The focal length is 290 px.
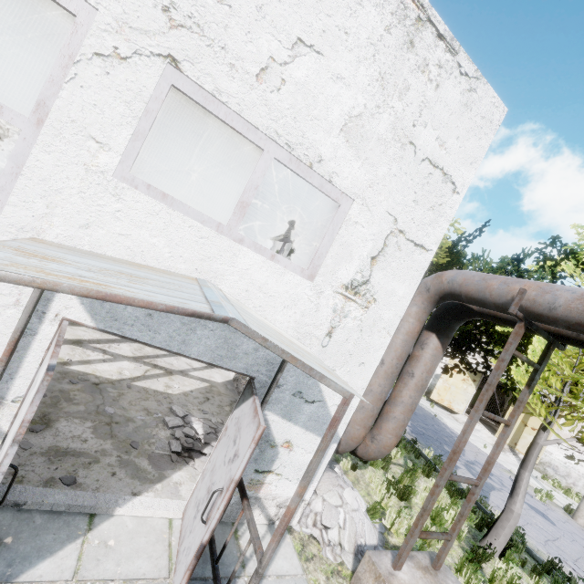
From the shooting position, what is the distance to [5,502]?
3.30 meters

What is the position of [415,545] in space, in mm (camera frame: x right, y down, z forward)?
(2599, 5322, 6137)

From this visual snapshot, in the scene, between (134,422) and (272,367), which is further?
(134,422)

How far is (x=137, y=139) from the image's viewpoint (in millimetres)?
3094

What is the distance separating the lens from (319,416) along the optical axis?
4.77m

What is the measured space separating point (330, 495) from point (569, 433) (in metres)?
22.4

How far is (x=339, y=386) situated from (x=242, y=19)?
4037 mm

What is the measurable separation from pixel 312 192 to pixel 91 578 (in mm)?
10197

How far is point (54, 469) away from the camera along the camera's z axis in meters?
3.89

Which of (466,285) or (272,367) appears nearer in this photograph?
(272,367)

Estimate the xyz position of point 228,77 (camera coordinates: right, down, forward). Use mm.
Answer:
(-709, -2402, 3264)

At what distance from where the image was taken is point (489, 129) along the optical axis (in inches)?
192

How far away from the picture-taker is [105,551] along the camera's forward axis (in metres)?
3.37

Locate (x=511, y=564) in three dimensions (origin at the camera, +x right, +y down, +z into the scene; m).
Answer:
(4.84, 6.01, 6.44)

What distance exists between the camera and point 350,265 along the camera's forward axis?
439 cm

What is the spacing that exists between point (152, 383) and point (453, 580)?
6.87m

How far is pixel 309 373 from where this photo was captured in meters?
2.63

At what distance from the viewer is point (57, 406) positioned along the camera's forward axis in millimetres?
4938

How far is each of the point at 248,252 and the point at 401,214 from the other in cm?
251

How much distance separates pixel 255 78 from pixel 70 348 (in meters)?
6.95

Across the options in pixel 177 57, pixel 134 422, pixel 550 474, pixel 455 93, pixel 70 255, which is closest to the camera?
pixel 70 255

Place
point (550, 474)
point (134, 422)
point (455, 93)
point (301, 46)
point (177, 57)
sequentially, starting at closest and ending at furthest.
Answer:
point (177, 57)
point (301, 46)
point (455, 93)
point (134, 422)
point (550, 474)

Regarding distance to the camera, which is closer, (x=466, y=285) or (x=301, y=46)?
(x=301, y=46)
